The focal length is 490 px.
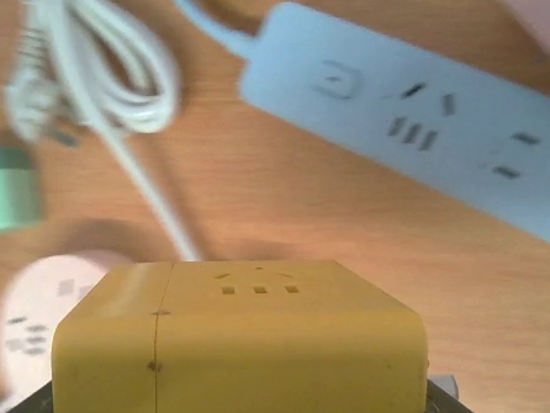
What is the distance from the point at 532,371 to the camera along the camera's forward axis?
198 mm

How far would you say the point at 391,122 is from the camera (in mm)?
187

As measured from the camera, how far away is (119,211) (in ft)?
0.85

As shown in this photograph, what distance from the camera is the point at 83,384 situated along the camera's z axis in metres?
0.07

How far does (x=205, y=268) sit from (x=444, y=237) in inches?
5.07

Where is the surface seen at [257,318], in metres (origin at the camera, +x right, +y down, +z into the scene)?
(-0.003, 0.017, 0.074)

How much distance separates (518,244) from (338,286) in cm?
13.4

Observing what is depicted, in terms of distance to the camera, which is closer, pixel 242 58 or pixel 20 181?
pixel 242 58

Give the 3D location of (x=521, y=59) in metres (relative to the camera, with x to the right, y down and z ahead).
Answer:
(0.096, -0.057, 0.198)

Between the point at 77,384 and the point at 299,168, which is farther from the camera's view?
the point at 299,168

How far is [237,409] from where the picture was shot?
0.07 m

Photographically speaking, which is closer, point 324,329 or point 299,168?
point 324,329

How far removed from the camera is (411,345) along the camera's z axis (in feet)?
0.24

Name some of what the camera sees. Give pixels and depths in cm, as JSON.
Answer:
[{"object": "cube", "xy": [238, 395], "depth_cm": 7.1}]

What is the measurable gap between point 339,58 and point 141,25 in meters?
0.11

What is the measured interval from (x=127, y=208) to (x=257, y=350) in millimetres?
202

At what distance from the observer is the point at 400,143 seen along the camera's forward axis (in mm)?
186

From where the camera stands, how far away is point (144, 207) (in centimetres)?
25.3
